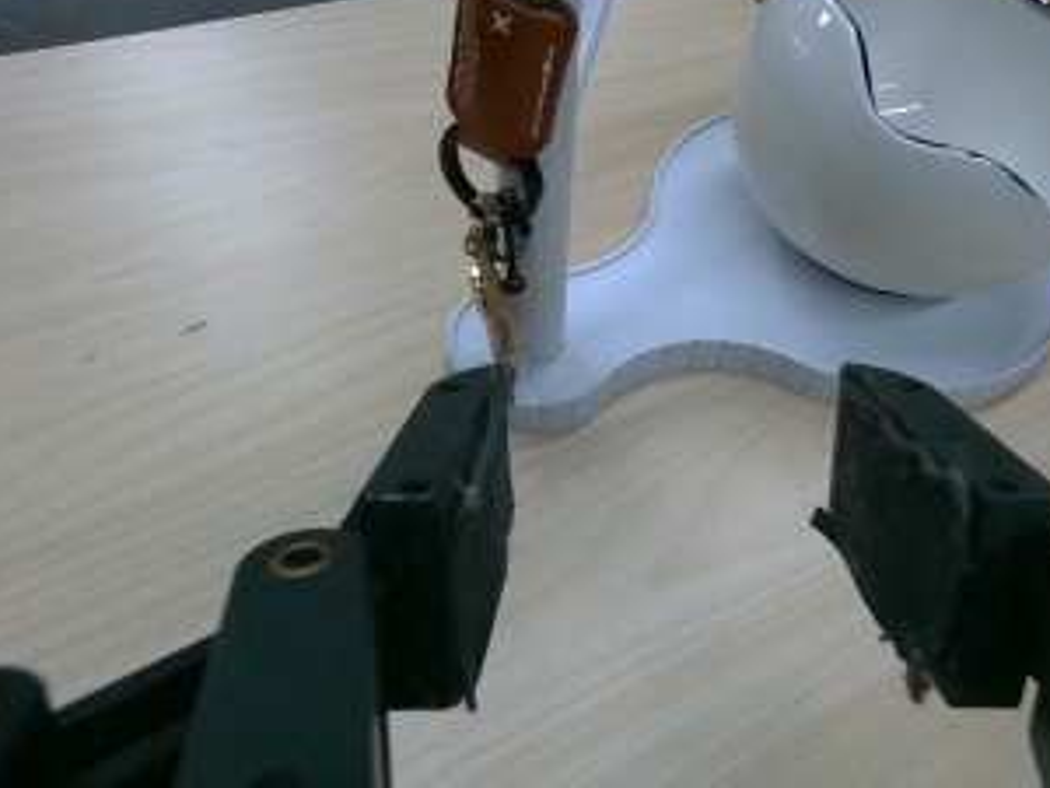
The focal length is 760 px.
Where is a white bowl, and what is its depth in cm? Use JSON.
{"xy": [929, 110], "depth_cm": 30.2}
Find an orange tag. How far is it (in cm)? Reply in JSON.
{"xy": [512, 40], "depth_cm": 14.2}
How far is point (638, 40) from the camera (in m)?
0.41
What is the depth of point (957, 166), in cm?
20.8
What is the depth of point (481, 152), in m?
0.17
